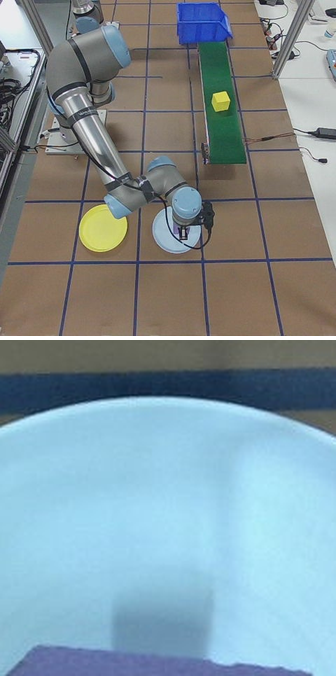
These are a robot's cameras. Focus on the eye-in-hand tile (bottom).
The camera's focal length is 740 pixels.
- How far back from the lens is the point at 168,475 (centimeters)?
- 19.1 cm
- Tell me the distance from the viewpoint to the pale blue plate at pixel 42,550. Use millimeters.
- 194 mm
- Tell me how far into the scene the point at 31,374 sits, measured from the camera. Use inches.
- 7.6 in
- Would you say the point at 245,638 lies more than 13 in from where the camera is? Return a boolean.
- false
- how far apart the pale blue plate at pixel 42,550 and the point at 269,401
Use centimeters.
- 7.0 cm
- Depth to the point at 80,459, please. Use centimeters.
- 18.8 cm
